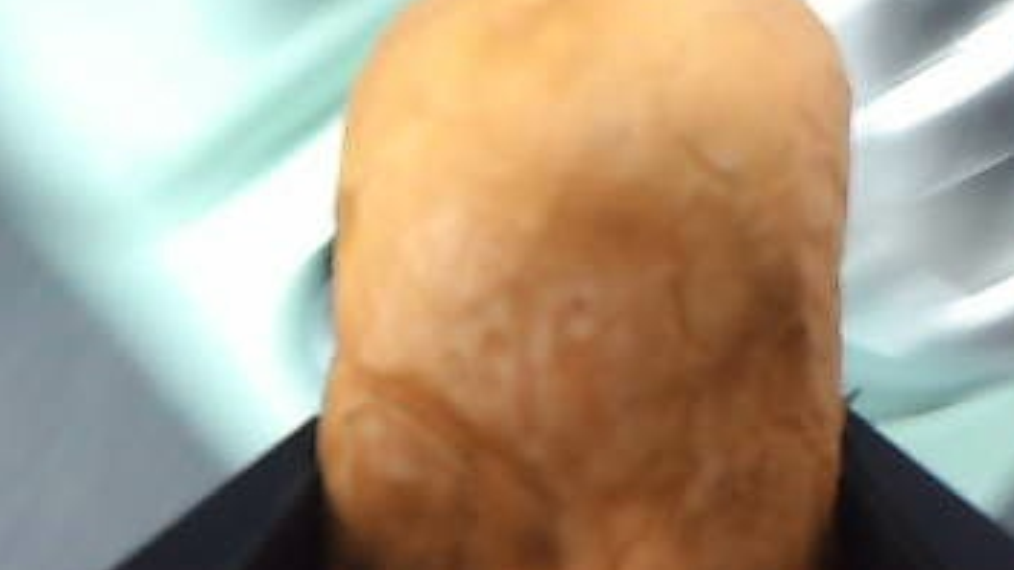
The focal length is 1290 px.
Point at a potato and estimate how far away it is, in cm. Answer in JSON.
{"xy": [583, 381], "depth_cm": 10.5}
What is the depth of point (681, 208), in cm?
10.7
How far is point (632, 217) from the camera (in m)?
0.11
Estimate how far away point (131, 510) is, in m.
0.33
